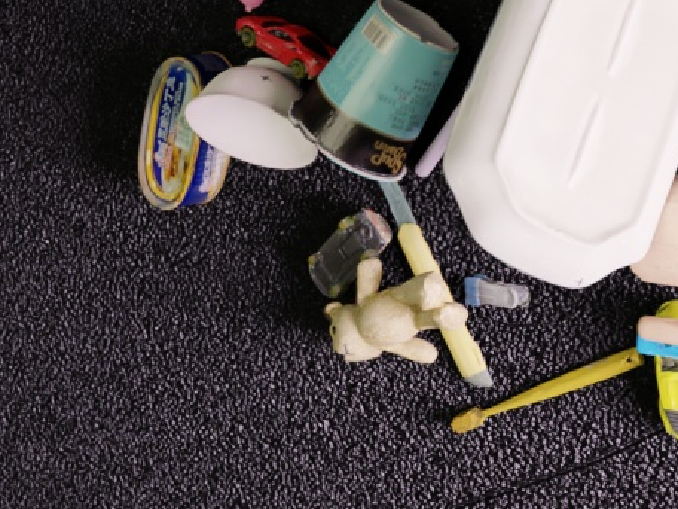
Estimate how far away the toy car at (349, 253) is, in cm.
117.3
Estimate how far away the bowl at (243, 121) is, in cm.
118.3
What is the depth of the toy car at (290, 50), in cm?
117.9
